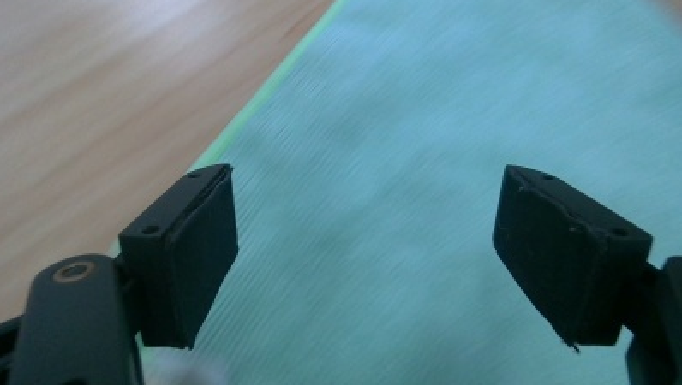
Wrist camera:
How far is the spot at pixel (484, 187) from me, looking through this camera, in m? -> Around 0.148 m.
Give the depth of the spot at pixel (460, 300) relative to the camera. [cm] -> 13.1 cm from the camera.
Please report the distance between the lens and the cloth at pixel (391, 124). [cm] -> Approximately 15.8 cm.
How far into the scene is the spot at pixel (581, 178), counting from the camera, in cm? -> 14.9 cm from the camera.
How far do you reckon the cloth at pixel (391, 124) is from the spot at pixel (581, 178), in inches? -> Somewhere around 3.2 in.
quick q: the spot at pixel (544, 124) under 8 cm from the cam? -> No
